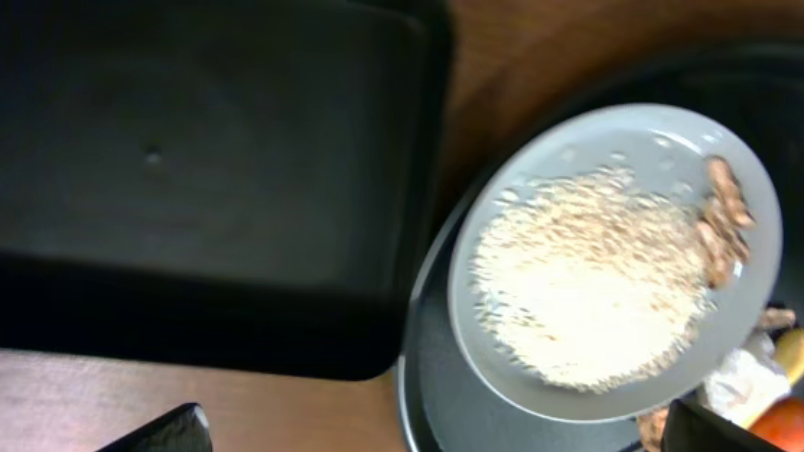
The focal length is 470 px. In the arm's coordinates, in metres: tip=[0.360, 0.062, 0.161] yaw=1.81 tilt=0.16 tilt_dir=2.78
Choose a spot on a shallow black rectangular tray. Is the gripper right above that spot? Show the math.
Shallow black rectangular tray: pixel (210, 132)
Going straight down, the gripper lands at: (411, 230)
Gap right in the picture: about -0.097 m
Gap up in the picture: about 0.048 m
Picture right, in the arm's axes = (cos(yaw), sin(yaw)) = (cos(1.81), sin(1.81)) = (-0.237, 0.972)
Picture up, in the arm's axes = (-sin(yaw), cos(yaw)) = (-0.972, -0.237)
Move = gap right * picture right + gap up * picture up = -0.097 * (-0.237, 0.972) + 0.048 * (-0.972, -0.237) = (-0.024, -0.106) m
New position = tip + move = (0.360, 0.062) + (-0.024, -0.106) = (0.336, -0.044) m
Distance to move = sqrt((-0.024)^2 + (-0.106)^2) = 0.109 m
Lined up (within 0.02 m)? 0.109 >= 0.02, so no
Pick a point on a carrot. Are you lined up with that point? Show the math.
Carrot: pixel (790, 425)
Going straight down, the gripper lands at: (411, 230)
Gap right in the picture: about 0.243 m
Gap up in the picture: about -0.132 m
Picture right, in the arm's axes = (cos(yaw), sin(yaw)) = (cos(1.81), sin(1.81)) = (-0.237, 0.972)
Picture up, in the arm's axes = (-sin(yaw), cos(yaw)) = (-0.972, -0.237)
Move = gap right * picture right + gap up * picture up = 0.243 * (-0.237, 0.972) + (-0.132) * (-0.972, -0.237) = (0.071, 0.267) m
New position = tip + move = (0.360, 0.062) + (0.071, 0.267) = (0.431, 0.329) m
Distance to move = sqrt(0.071^2 + 0.267^2) = 0.276 m
Lined up (within 0.02 m)? 0.276 >= 0.02, so no
